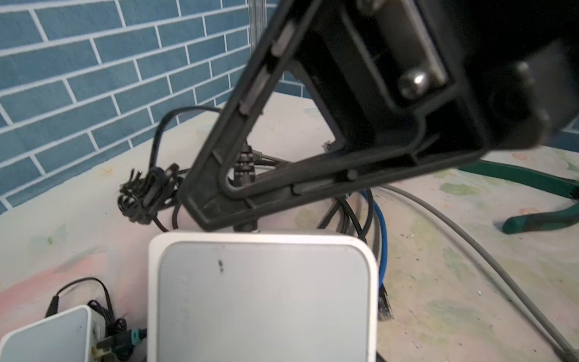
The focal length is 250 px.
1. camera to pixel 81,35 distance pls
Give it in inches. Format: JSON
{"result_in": 15.1}
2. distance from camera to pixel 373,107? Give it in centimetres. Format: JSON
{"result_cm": 7.8}
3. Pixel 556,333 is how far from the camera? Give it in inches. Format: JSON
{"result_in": 8.9}
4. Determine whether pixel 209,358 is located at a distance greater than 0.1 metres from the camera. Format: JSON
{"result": false}
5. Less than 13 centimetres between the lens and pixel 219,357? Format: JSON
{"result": true}
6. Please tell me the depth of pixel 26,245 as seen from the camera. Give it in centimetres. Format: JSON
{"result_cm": 27.7}
